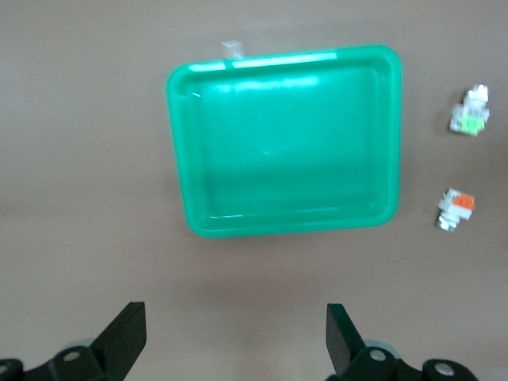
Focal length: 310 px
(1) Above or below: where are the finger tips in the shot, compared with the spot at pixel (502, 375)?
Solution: above
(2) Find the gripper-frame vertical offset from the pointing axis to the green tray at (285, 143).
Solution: 11.3 centimetres up
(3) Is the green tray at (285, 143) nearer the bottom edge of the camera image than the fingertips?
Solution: no
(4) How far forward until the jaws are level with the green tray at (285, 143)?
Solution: 33.1 centimetres
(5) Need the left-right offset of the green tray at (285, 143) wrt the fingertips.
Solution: 5.5 centimetres right
